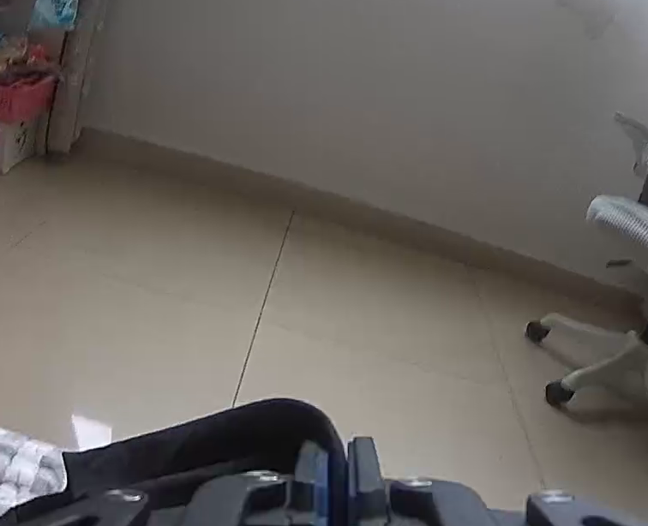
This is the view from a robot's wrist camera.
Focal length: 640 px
the surface at (306, 364) further than 2 meters from cam
Return a boolean.
false

What is the distance between the camera and the surface at (635, 81)?
Somewhere near 1.98 meters.

Estimate how far from the lens the surface at (451, 104) is.
That's 2.06 meters.

What's the depth of the surface at (458, 411) in this frame?
Close to 1.37 meters.

